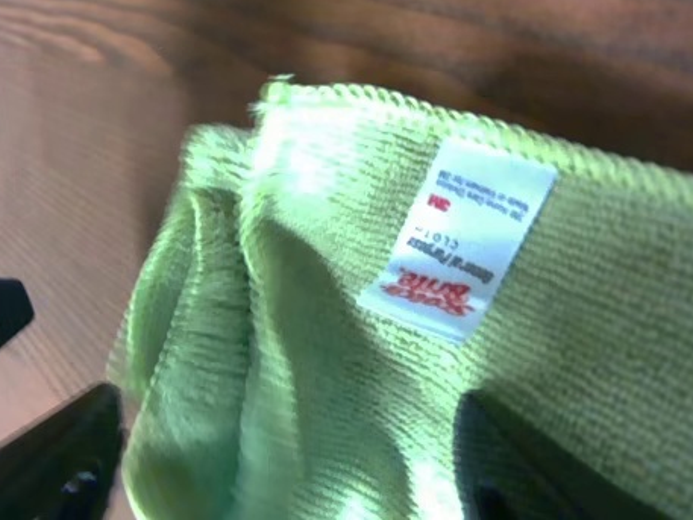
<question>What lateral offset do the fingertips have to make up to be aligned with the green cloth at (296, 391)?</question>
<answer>right 0.2 centimetres</answer>
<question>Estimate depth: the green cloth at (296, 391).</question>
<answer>11.3 centimetres</answer>
